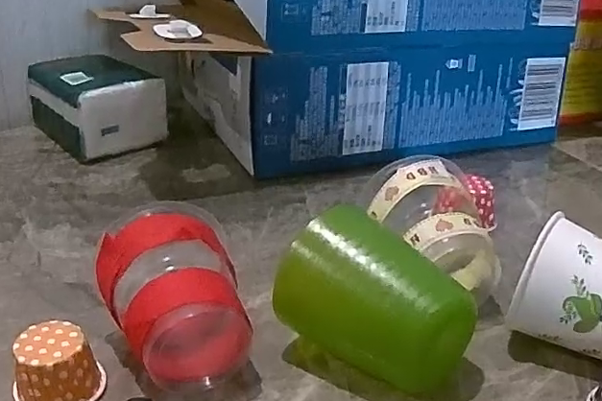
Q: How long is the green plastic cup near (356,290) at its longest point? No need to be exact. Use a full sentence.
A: End to end, the green plastic cup near (356,290) spans about 10 cm.
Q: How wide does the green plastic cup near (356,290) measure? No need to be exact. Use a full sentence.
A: In reality, the green plastic cup near (356,290) is 6 cm wide.
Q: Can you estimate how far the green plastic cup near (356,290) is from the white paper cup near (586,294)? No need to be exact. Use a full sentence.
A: The white paper cup near (586,294) and the green plastic cup near (356,290) are 11 cm apart.
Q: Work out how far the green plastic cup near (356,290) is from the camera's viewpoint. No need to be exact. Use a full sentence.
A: In camera coordinates, the green plastic cup near (356,290) has a depth of 32 cm.
